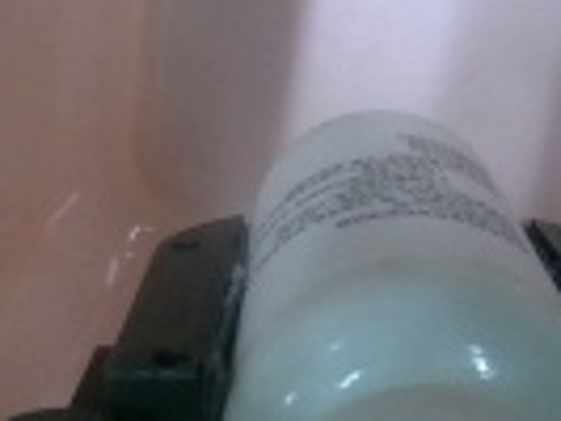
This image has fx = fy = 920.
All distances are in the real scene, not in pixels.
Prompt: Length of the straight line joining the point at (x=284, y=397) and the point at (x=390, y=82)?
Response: 14.3 cm

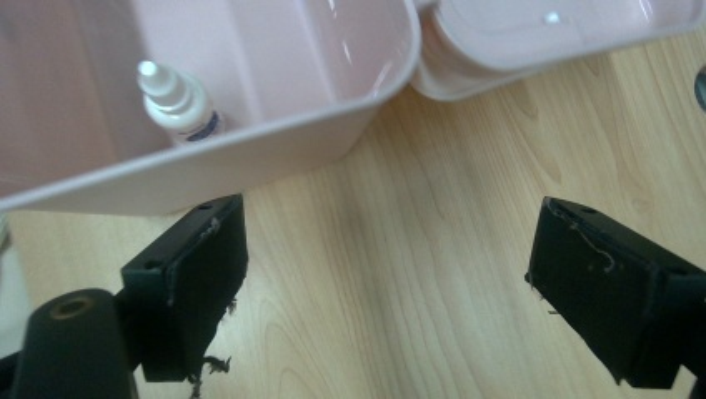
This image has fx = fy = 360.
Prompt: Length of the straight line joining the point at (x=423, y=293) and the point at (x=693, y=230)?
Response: 21.9 cm

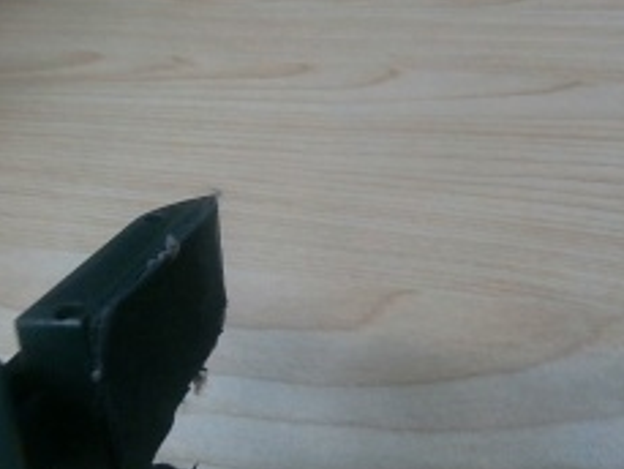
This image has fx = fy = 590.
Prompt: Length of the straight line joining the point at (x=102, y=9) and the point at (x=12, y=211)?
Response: 12.3 cm

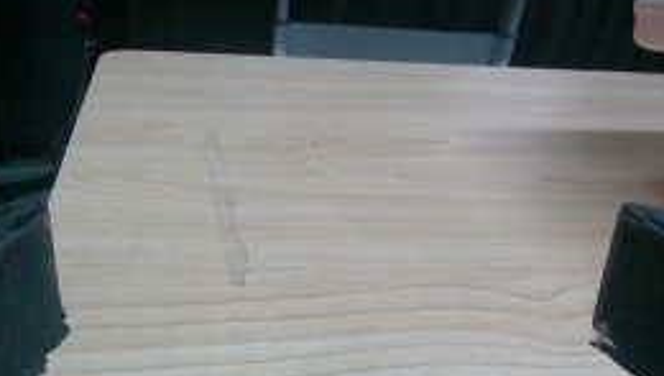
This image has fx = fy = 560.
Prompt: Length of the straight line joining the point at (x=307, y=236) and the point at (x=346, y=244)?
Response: 1.7 cm

